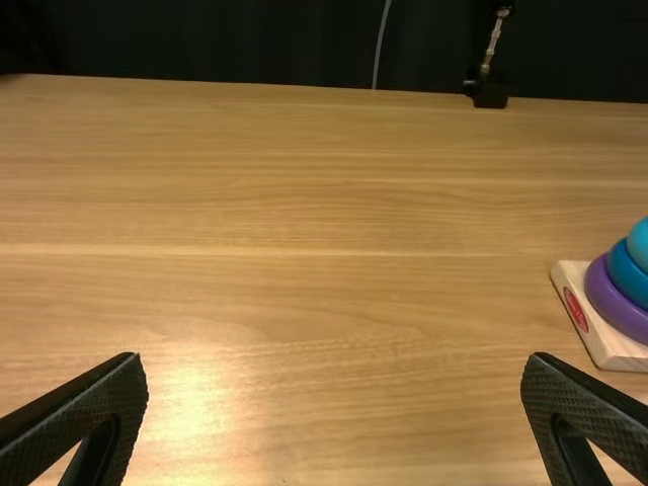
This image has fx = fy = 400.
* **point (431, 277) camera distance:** 0.302 m
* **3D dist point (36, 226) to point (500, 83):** 0.565 m
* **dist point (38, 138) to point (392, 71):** 0.458 m
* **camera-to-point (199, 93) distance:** 0.537 m
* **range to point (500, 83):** 0.544 m
